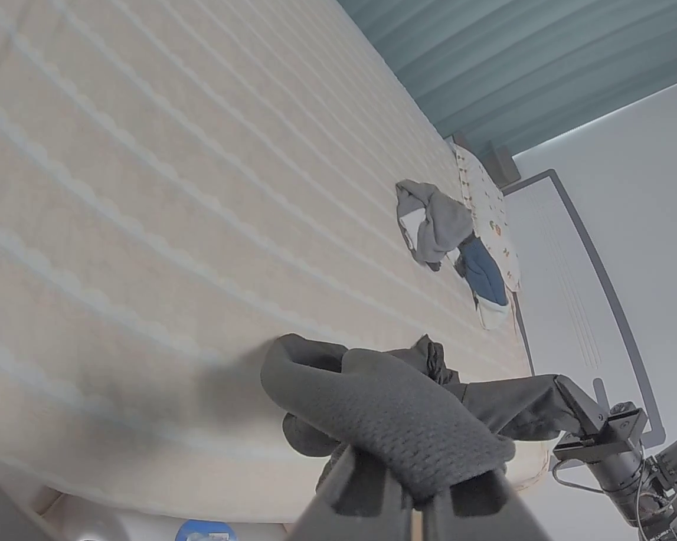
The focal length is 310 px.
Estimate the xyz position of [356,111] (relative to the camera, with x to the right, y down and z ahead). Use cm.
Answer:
(3.2, -40.2, 71.9)

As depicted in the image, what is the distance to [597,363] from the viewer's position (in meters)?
0.873

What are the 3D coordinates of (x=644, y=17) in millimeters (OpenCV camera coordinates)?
(1526, -1339, 733)

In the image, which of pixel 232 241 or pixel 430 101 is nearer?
pixel 232 241

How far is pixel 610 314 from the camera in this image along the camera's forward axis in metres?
0.903

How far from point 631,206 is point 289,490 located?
1646mm

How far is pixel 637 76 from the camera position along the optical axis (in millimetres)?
1006

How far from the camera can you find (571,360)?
3.129ft

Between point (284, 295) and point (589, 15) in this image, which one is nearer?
point (284, 295)

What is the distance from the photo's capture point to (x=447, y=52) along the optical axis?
126.1cm

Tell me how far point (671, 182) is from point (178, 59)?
1.844 m

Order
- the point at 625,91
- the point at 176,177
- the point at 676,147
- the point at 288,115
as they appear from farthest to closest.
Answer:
the point at 625,91
the point at 676,147
the point at 288,115
the point at 176,177

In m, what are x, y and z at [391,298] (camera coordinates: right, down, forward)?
(0.095, 0.052, 0.554)

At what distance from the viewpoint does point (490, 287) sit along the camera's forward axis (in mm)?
841

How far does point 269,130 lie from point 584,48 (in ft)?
5.800

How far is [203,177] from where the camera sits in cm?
34.5

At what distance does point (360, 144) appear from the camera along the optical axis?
676mm

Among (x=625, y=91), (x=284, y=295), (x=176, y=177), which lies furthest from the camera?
(x=625, y=91)

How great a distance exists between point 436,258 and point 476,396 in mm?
434

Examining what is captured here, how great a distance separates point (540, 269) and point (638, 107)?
1299 mm

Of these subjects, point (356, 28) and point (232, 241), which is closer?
point (232, 241)

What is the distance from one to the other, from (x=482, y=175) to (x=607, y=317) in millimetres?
874

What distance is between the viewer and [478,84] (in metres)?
1.365
